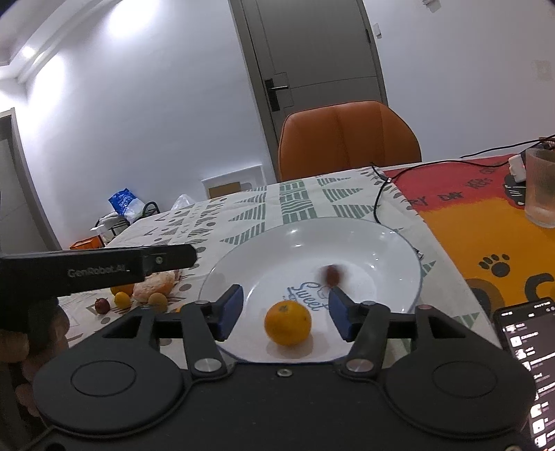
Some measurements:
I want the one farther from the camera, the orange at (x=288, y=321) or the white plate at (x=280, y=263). the white plate
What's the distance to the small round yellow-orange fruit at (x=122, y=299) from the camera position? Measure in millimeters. approx. 290mm
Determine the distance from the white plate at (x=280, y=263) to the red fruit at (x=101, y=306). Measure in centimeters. approx. 27cm
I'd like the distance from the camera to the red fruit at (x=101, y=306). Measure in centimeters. approx. 29cm
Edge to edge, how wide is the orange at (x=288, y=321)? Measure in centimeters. approx. 4cm
